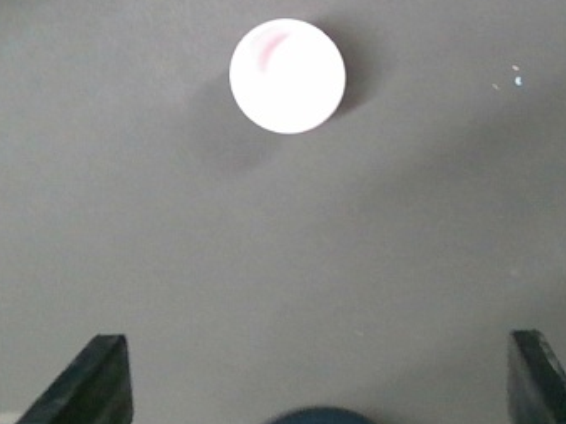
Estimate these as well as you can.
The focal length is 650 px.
the small pink cup at (287, 76) relative to gripper: 5.0 cm to the left, then 7.3 cm up, then 36.1 cm forward
